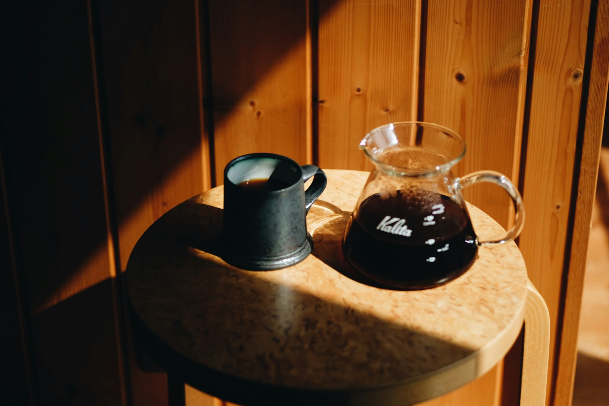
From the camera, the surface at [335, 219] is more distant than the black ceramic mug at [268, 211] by 0.12 metres.
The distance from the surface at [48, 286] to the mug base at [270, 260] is 0.41 metres.
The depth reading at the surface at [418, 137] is 0.78 metres.
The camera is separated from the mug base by 0.75 metres.
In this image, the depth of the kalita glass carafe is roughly 0.72 metres.
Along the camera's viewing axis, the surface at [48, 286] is 1.04 metres out.
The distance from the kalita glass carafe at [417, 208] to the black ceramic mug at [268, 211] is 0.13 metres.
